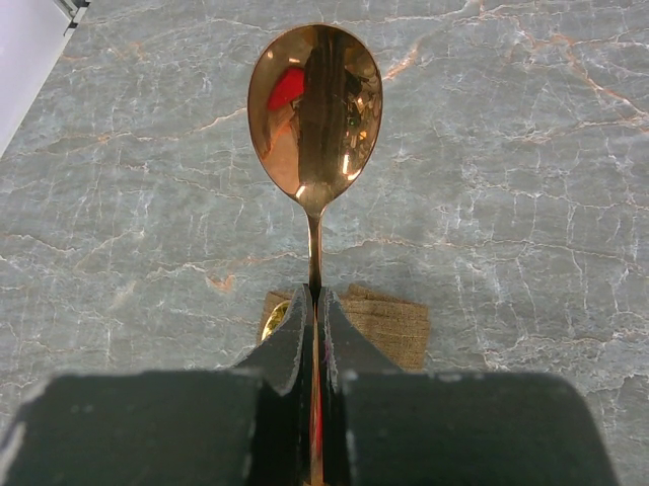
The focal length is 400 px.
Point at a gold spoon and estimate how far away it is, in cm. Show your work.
Pixel: (316, 88)
Edge pixels: (252, 139), (356, 177)
Apparent size = sqrt((356 - 252)^2 + (177 - 139)^2) = 111 px
Actual size ≈ 3.6 cm
Depth = focal length * actual size / apparent size = 400 * 3.6 / 111 = 13.0 cm
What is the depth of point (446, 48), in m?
0.291
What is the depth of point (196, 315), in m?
0.264
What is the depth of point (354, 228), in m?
0.260
